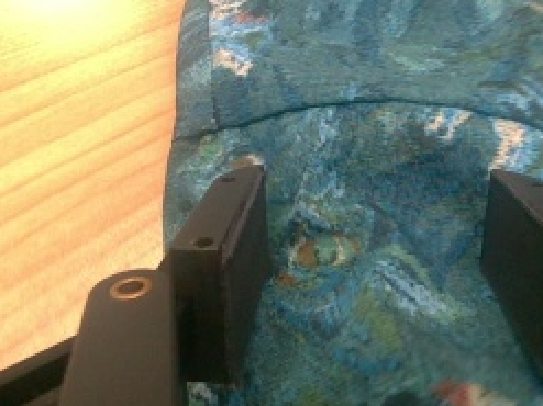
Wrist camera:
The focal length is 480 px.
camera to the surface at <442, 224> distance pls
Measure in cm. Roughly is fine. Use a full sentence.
Seen from the camera, the surface at <442, 224> lies at a depth of 10 centimetres.

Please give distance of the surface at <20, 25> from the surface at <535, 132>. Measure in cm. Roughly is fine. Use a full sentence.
Measured point to point, the surface at <20, 25> and the surface at <535, 132> are 15 centimetres apart.

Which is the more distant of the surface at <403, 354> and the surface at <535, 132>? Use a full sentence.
When the surface at <403, 354> and the surface at <535, 132> are compared by camera distance, the farther is the surface at <535, 132>.

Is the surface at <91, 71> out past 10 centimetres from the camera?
yep

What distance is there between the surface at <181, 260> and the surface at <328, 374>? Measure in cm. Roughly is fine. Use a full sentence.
From the surface at <181, 260> to the surface at <328, 374> it is 3 centimetres.

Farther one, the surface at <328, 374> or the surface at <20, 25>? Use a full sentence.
Of the pair the surface at <328, 374> and the surface at <20, 25>, the one farther out is the surface at <20, 25>.

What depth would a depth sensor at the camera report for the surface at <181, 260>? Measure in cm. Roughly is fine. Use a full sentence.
Measured from the camera, the surface at <181, 260> is 7 centimetres away.

